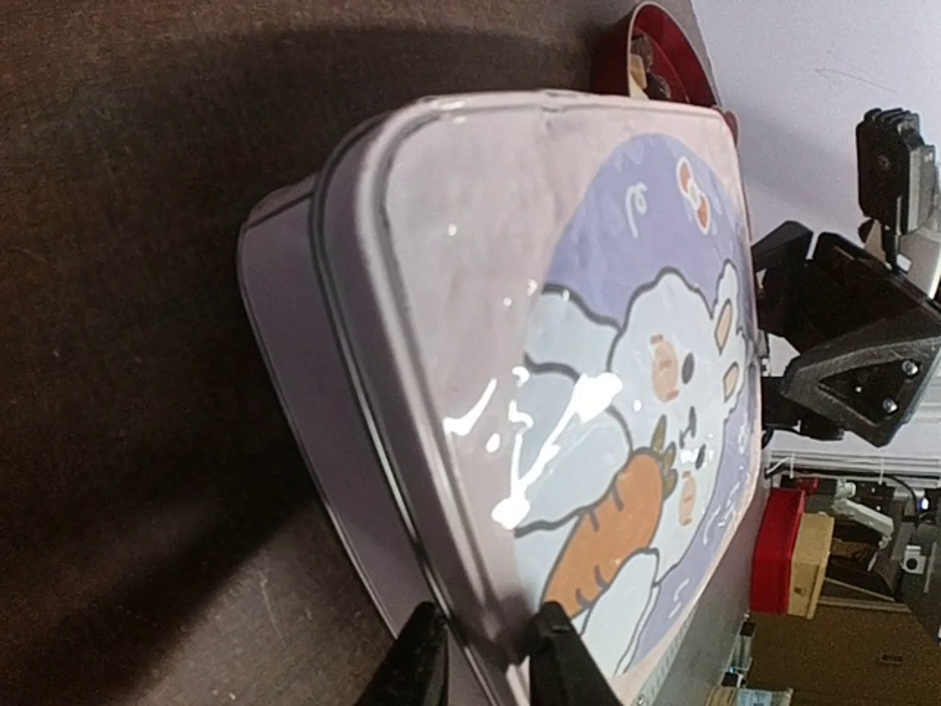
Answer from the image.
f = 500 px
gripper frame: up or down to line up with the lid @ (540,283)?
up

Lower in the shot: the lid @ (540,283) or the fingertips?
the fingertips

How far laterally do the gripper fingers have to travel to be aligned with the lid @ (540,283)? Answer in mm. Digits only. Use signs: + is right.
9

